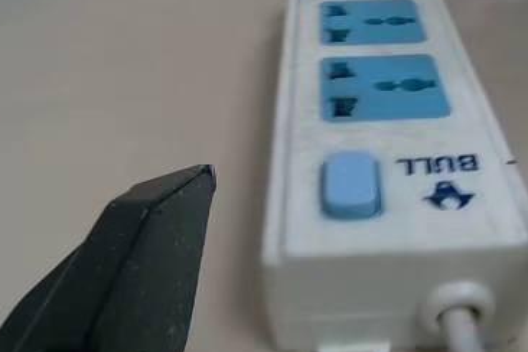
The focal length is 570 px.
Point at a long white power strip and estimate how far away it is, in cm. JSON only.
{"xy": [401, 217], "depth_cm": 11.5}
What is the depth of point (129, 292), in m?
0.067
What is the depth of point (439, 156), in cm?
13.0
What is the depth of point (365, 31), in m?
0.180
